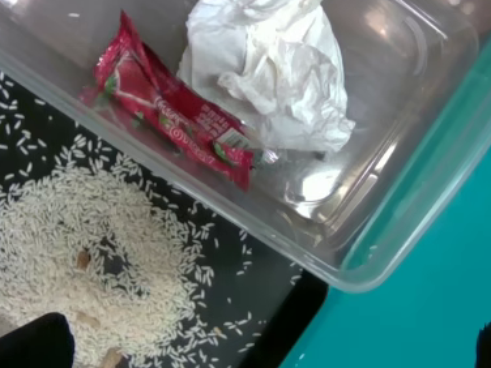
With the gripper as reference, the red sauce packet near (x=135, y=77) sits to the left.
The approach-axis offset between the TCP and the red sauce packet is 18 centimetres.
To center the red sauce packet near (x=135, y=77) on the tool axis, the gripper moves 8 centimetres left and 2 centimetres up.
